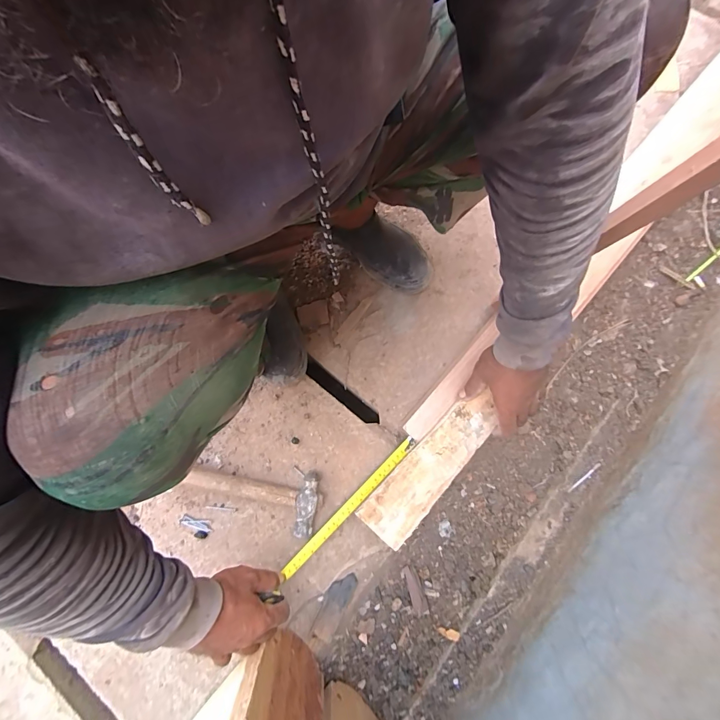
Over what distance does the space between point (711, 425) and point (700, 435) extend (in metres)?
0.02

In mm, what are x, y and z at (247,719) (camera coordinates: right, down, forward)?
(-114, 365, 377)

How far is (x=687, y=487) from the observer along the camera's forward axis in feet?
1.53

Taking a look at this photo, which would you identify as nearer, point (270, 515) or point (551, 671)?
point (551, 671)

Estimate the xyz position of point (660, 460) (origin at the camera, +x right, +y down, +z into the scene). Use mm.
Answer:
(442, 147, 545)

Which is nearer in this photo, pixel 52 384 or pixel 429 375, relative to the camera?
pixel 52 384

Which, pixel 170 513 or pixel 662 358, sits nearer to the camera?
pixel 170 513

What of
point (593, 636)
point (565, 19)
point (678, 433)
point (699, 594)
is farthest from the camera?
point (678, 433)

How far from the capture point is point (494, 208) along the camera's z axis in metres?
0.39

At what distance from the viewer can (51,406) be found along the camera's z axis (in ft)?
0.74

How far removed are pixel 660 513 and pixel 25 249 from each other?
26.47 inches

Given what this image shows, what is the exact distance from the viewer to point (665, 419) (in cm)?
60.5

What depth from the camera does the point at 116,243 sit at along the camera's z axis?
0.22m

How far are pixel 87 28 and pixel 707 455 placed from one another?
0.67 metres

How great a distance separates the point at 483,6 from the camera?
0.22m

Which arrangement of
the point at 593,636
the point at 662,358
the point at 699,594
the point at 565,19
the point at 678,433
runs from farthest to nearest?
the point at 662,358
the point at 678,433
the point at 593,636
the point at 699,594
the point at 565,19

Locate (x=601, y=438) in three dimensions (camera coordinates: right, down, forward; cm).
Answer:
(42.7, 13.9, 65.6)

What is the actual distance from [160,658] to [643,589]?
2.215 feet

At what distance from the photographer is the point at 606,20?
0.21 metres

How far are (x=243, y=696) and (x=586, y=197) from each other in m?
0.61

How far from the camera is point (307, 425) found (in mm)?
650

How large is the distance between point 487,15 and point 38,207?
27.1cm

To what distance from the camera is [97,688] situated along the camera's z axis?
556 millimetres
